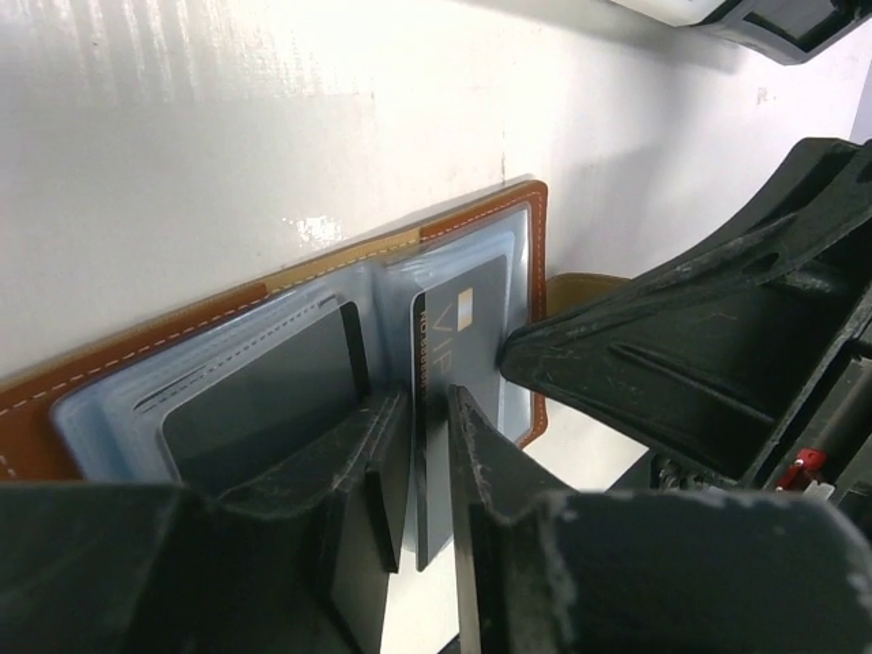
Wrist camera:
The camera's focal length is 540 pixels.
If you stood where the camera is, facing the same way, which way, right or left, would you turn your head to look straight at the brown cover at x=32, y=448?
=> Left.
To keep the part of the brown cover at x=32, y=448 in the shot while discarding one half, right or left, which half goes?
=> Right.
